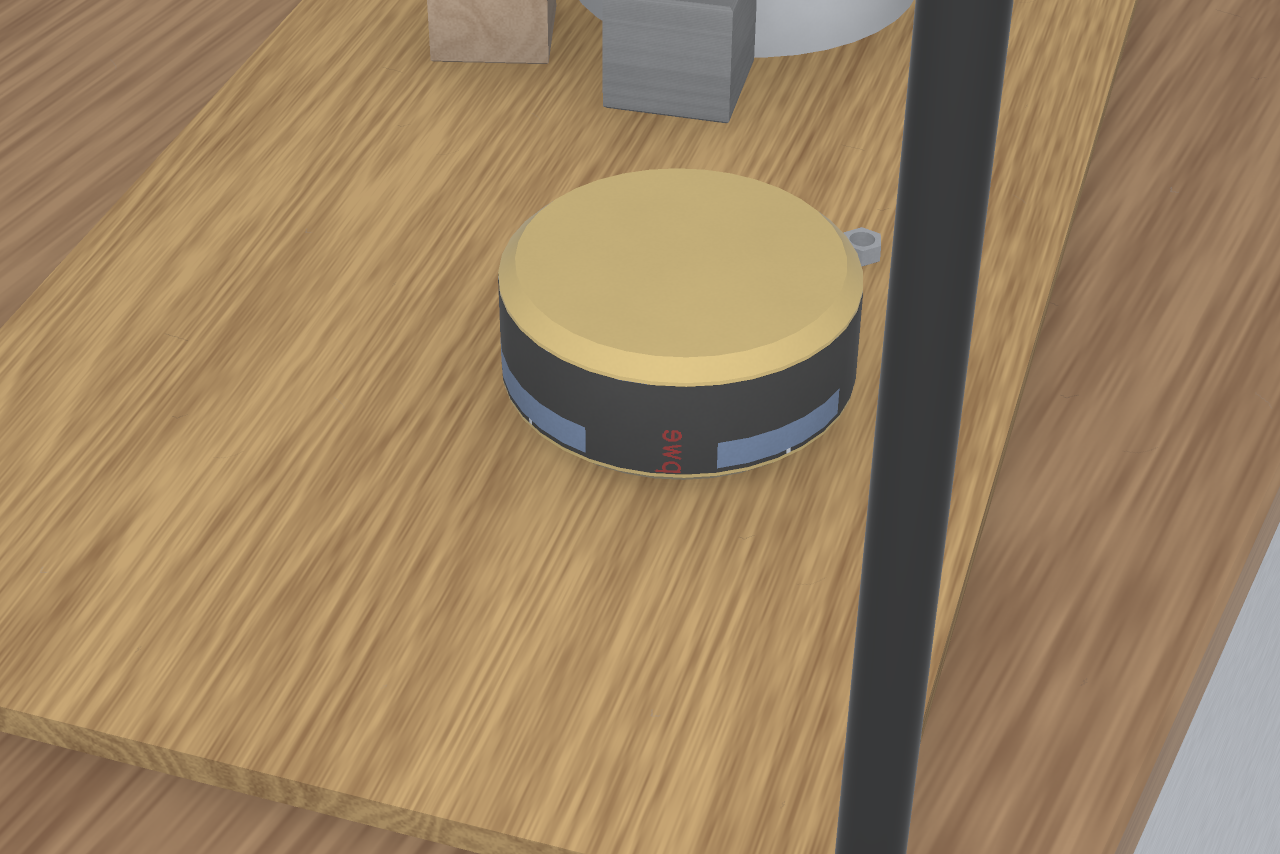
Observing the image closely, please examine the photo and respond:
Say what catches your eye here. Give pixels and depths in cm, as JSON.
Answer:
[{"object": "can", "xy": [679, 323], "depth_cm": 48.9}]

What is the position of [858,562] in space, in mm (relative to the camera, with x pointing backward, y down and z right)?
(-480, 30, 48)

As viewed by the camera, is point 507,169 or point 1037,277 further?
point 507,169

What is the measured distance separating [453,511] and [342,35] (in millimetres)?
223

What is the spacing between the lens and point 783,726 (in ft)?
1.45

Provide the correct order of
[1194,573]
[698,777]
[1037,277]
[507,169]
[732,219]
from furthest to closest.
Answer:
[507,169] → [1037,277] → [732,219] → [1194,573] → [698,777]

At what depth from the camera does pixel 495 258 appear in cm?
57.0

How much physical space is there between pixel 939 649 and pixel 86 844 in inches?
6.95

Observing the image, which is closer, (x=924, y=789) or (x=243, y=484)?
(x=924, y=789)

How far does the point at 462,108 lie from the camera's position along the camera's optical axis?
629 mm

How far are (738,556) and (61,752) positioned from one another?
148mm

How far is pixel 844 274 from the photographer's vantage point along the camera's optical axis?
19.87 inches

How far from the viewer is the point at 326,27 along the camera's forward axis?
2.184 ft

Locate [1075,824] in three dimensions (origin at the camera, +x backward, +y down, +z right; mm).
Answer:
(-433, 78, 86)

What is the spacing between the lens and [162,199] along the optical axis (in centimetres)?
59.1

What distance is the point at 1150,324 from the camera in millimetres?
563

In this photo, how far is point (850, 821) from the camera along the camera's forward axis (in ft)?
1.25

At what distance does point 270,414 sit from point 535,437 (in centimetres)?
6.3
